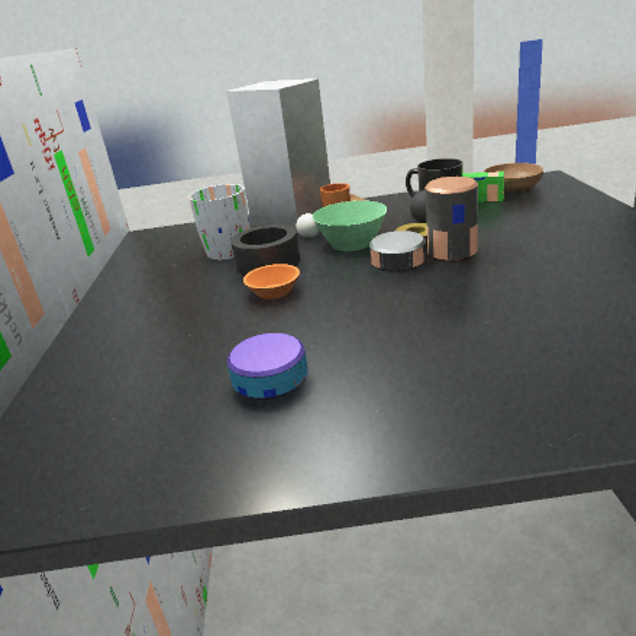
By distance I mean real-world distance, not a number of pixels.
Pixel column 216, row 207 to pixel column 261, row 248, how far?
12 centimeters.
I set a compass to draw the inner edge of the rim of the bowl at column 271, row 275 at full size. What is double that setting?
7 centimeters.
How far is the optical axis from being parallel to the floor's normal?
62°.
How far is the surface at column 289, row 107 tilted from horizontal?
89°.
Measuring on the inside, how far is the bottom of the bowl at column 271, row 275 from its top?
2 centimeters.
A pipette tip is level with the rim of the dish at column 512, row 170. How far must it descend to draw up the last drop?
3 centimeters.
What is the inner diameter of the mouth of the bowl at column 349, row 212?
12 centimeters.
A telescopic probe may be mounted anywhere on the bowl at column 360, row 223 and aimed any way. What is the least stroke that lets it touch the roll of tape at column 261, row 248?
4 centimeters.
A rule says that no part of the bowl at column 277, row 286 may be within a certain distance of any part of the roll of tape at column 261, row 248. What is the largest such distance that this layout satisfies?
2 centimeters.
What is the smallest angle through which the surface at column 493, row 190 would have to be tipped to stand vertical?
0°.
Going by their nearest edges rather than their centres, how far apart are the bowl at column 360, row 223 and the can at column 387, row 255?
2 centimeters.
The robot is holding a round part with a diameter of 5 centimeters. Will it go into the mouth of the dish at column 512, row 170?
Yep.
